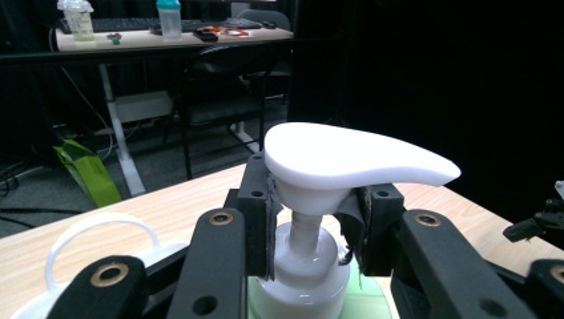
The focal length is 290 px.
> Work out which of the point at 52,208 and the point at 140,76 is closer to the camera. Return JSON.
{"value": "point at 52,208"}
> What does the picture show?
A black gripper is around the neck of a white pump dispenser on a light wooden table, with a desk, a chair and a green bag in the background.
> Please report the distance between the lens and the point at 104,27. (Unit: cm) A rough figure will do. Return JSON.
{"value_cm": 124}
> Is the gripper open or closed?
Partly closed, around the pump's neck.
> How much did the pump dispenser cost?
The photo can't show its price, so I can't tell.
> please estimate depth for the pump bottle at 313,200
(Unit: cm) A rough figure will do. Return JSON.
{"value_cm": 9}
